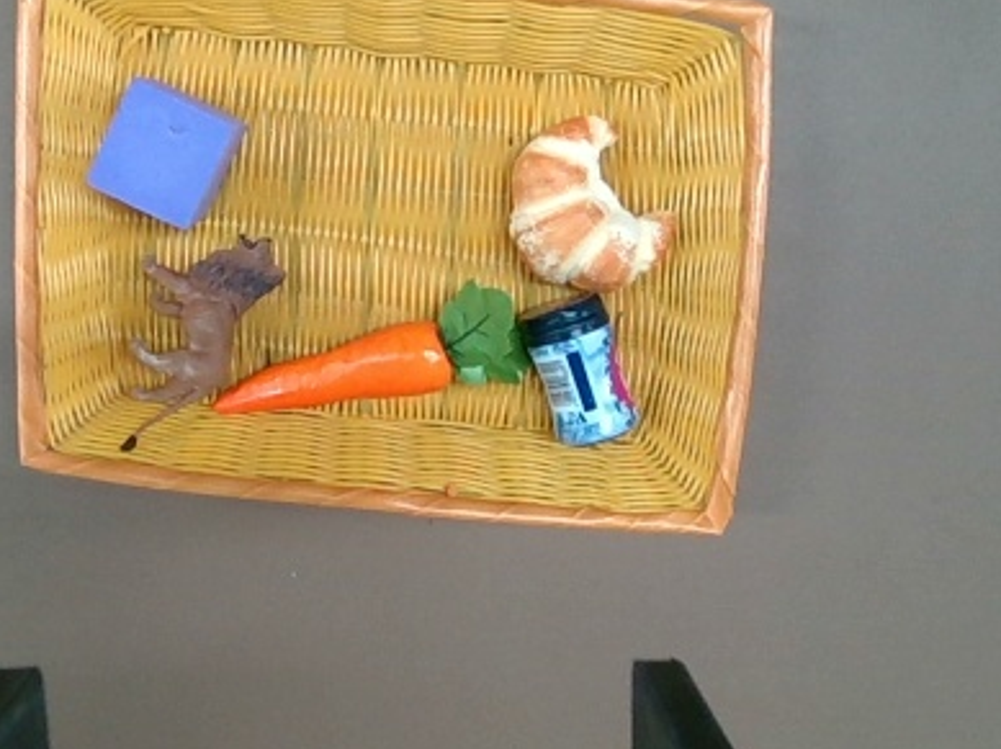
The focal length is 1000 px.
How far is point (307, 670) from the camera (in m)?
0.620
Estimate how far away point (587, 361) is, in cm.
55.1
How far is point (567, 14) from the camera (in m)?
0.525
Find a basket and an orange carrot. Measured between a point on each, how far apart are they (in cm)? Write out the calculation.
Basket: pixel (389, 86), depth ≈ 57.9 cm
Orange carrot: pixel (400, 361), depth ≈ 56.3 cm
Gap across the image ≈ 15.9 cm
Depth gap = 57.9 − 56.3 = 1.6 cm
Straight-line distance = √(gap across the image² + depth gap²) = √(15.9² + 1.6²) = 16.0 cm
